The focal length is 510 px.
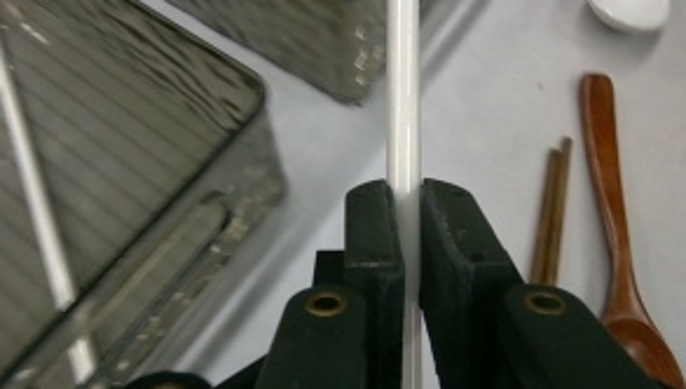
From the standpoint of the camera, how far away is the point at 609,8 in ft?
0.807

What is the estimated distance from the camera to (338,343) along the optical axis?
0.061 m

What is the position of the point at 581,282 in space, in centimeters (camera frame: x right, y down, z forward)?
(10.3, 3.8, 21.6)

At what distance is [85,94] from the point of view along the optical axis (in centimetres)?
25.3

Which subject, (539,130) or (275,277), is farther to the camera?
(539,130)

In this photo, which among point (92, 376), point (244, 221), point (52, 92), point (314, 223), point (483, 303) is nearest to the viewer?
point (483, 303)

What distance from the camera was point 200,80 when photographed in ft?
0.667

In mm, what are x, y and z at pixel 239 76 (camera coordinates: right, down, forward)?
(-35, -40, 172)

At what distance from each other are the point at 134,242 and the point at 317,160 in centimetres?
10.8

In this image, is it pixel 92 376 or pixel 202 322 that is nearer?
pixel 92 376

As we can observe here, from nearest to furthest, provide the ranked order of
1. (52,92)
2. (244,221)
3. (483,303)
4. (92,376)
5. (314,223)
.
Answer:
1. (483,303)
2. (92,376)
3. (244,221)
4. (314,223)
5. (52,92)

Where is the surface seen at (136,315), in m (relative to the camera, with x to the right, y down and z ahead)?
(-0.069, 0.040, 0.172)

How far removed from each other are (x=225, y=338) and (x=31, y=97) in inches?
6.11

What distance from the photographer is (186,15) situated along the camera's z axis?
10.63 inches

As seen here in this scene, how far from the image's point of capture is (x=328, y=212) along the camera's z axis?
0.756ft

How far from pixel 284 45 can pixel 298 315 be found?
18.7 centimetres

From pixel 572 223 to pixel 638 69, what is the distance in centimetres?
9.5

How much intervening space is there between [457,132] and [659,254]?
105mm

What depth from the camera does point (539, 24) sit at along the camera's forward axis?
0.865ft

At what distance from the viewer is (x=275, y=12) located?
214 millimetres

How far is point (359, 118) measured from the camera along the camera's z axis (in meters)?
0.247

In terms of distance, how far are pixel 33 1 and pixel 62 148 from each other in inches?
3.61
